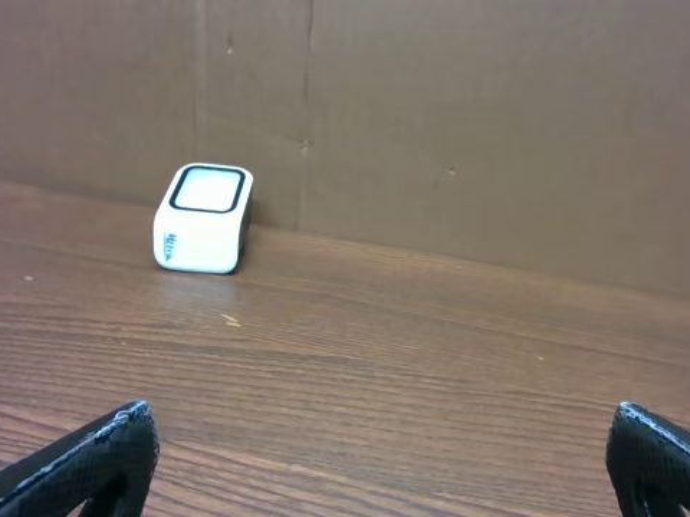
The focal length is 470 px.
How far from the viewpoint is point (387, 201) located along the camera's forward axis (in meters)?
0.62

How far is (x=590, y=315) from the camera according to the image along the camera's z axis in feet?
1.71

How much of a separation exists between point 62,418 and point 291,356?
0.17 metres

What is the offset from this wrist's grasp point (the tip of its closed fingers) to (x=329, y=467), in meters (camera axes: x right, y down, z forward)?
(-0.016, 0.103, 0.213)

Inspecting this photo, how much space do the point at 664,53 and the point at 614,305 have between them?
11.49 inches

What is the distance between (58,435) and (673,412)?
0.47 meters

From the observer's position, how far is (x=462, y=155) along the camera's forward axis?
0.57 m

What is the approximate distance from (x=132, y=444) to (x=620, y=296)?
0.62m

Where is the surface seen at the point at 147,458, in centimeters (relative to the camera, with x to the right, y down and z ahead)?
(-3.9, 4.0, 9.5)

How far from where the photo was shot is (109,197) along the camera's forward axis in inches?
27.75

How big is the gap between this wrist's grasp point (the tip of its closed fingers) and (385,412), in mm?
275

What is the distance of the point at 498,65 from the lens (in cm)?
52.5

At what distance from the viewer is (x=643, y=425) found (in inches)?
3.13

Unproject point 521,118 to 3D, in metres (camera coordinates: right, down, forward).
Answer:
(0.211, -0.168, 0.542)

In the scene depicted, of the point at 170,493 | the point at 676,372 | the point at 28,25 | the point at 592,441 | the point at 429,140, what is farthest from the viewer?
the point at 28,25

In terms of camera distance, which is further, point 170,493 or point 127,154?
point 127,154

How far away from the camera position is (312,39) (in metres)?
0.56

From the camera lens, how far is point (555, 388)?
1.304 feet

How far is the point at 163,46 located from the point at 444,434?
56.2 centimetres

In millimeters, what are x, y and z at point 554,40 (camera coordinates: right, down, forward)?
(235, -245, 503)

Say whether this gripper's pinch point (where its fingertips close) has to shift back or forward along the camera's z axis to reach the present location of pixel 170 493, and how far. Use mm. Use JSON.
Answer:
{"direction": "forward", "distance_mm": 189}

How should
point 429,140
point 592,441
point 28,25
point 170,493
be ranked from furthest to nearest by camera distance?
point 28,25, point 429,140, point 592,441, point 170,493

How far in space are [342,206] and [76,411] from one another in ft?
1.29

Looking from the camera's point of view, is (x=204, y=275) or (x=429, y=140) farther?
(x=429, y=140)

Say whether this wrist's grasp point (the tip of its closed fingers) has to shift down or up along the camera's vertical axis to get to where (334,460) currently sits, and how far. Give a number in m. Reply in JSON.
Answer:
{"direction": "down", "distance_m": 0.101}

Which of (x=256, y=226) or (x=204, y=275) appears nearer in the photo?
(x=204, y=275)

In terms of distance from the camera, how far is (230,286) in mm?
505
